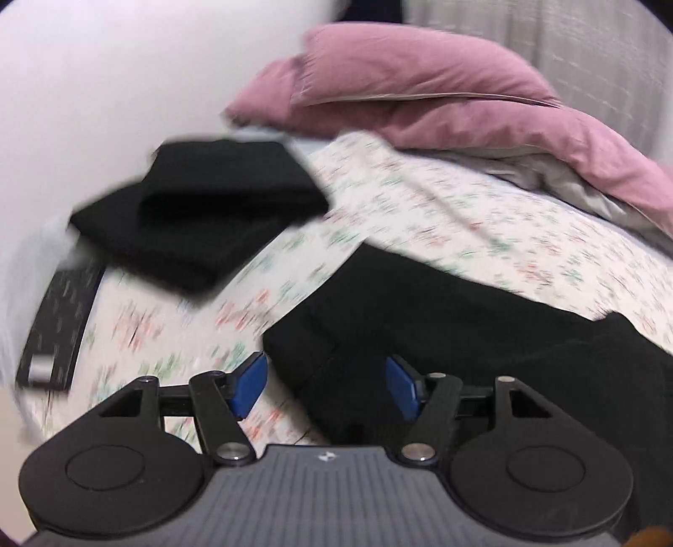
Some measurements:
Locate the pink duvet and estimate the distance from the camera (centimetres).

421,93, 55.9 cm

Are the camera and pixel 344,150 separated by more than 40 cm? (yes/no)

yes

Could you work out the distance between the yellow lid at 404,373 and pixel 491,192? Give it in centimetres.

I can't see the yellow lid here.

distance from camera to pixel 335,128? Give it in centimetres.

I'd say 66.3 cm.

